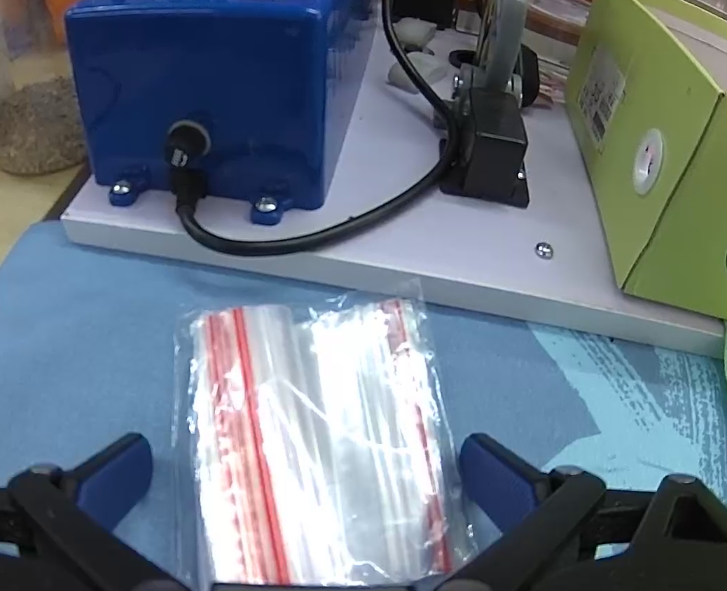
Query: camera to point (344, 52) distance pls
Result: About 7.4 inches
Query: Between the green box at (719, 165) and the blue machine at (215, 88), what's closest to the camera?
Result: The green box
Query: Quick one: depth of point (288, 105)?
Result: About 6.4 inches
Query: What's the camera depth reading for the blue mat at (75, 298)?
Result: About 7.0 inches
